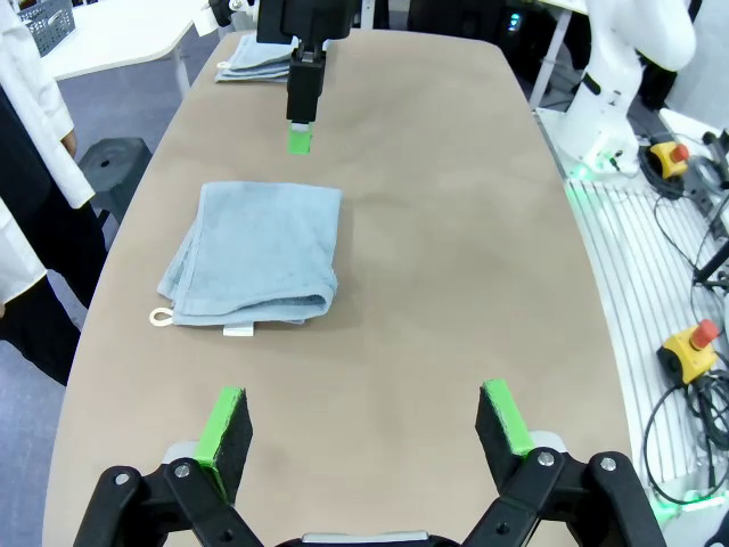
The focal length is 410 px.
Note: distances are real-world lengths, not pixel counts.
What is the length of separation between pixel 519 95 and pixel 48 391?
169.7 centimetres

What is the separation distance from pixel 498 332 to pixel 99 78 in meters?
3.08

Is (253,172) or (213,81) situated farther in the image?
(213,81)

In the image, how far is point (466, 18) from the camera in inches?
59.41

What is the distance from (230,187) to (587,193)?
664mm

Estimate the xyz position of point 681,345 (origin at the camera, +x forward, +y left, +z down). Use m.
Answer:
(0.502, -0.497, 0.101)

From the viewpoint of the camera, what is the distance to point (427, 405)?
369 mm

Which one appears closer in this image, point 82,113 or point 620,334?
point 620,334

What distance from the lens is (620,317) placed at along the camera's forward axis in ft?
1.93

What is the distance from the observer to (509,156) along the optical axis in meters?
0.56

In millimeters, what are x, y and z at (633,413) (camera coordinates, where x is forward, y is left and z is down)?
(504, -407, 198)

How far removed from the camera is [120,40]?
78.3cm

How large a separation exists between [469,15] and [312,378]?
5.736ft

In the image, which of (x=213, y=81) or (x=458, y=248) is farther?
(x=213, y=81)

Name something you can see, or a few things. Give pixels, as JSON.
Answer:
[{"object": "small grey lattice-sided crate", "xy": [43, 22]}]

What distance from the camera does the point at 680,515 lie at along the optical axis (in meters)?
0.39

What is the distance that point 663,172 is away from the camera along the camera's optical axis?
76.7 centimetres

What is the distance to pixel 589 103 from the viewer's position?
0.67m
